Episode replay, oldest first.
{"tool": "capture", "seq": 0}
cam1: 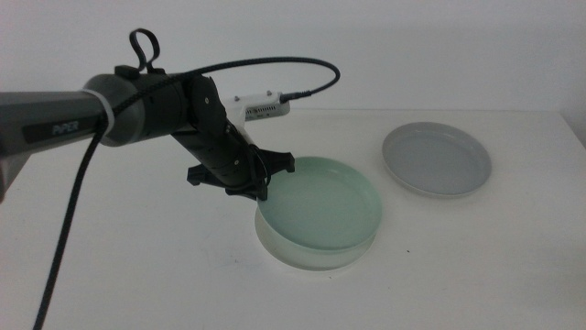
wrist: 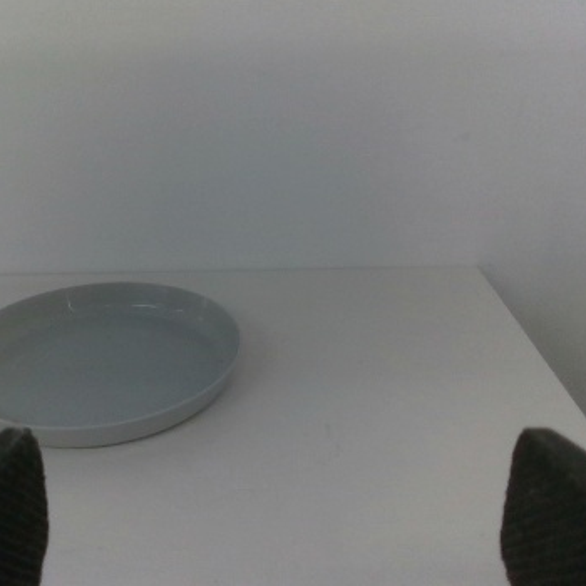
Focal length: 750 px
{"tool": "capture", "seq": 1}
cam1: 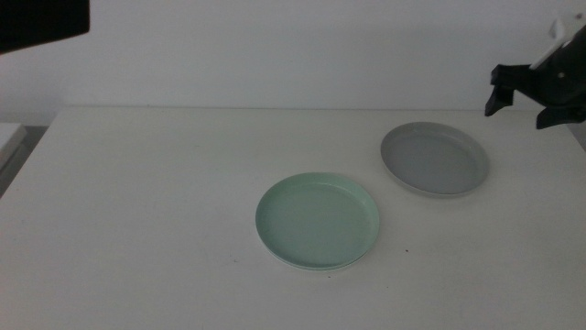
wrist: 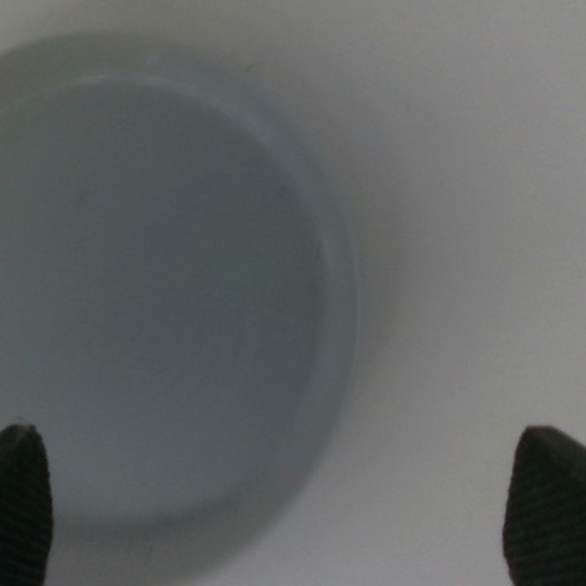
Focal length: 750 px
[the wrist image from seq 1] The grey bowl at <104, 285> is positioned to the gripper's left.
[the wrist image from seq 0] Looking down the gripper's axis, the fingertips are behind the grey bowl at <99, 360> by 36.2 centimetres.
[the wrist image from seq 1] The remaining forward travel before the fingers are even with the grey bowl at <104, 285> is 15.5 centimetres.
